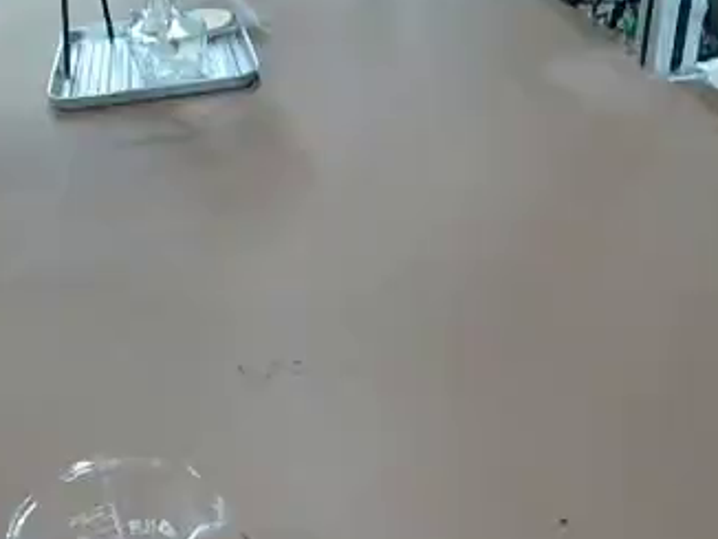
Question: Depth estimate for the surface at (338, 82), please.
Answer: Roughly 80.4 centimeters from the viewpoint.

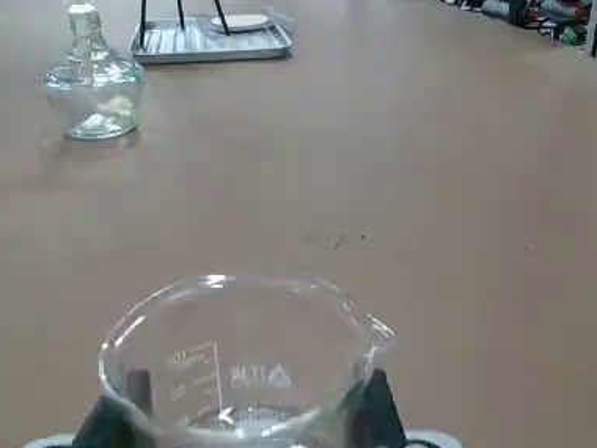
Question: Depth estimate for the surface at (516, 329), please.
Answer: Roughly 25.2 centimeters from the viewpoint.

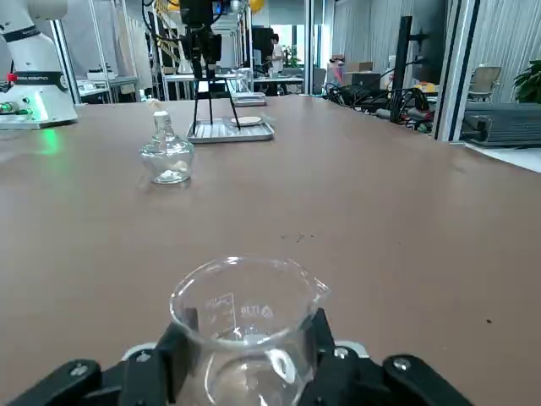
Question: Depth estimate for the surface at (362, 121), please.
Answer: Roughly 94.8 centimeters from the viewpoint.

